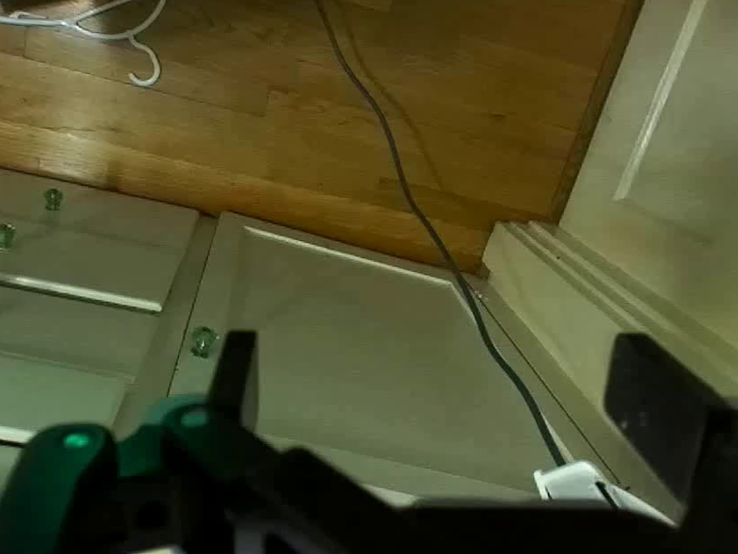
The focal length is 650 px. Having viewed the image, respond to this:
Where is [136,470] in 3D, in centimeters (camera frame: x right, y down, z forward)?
(-3.9, 3.3, 10.7)

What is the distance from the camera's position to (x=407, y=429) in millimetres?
658

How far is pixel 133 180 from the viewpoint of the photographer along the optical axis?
1.182 m

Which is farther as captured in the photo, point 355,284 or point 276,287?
point 355,284

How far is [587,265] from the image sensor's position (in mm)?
1087

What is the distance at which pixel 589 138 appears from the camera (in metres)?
1.283

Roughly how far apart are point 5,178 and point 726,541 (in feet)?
3.949

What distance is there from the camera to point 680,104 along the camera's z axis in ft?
3.518

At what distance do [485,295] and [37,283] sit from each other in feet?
2.456

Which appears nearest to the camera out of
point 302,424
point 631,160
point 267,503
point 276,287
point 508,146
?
point 267,503

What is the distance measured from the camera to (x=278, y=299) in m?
0.895

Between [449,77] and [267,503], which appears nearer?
[267,503]

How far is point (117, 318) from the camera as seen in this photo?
716 mm

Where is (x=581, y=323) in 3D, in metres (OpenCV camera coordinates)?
(0.294, 0.065, 0.947)

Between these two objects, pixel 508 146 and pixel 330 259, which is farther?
pixel 508 146

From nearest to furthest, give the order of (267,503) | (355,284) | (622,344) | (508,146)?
(267,503) < (622,344) < (355,284) < (508,146)

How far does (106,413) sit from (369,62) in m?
0.842

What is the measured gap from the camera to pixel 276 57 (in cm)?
115.1

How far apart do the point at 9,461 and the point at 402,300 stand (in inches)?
26.12

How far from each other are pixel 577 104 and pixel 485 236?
29.3 cm

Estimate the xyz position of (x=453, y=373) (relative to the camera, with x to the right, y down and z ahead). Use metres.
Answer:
(0.104, 0.121, 0.828)

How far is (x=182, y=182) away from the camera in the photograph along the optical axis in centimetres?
119.7

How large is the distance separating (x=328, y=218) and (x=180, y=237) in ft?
1.084
